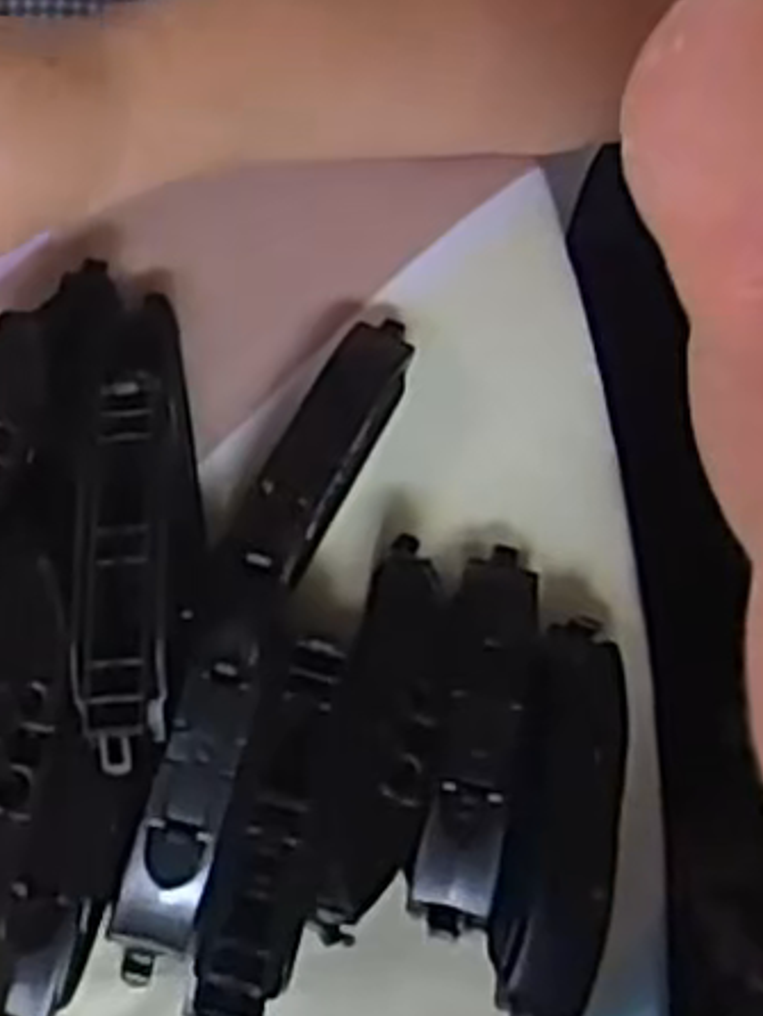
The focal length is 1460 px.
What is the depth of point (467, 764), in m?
0.292
